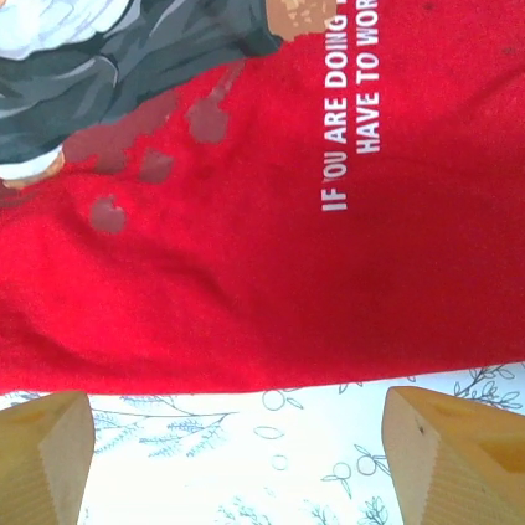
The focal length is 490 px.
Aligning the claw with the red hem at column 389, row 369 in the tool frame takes 6 cm to the right and 5 cm down.
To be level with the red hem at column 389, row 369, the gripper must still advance 7 cm.
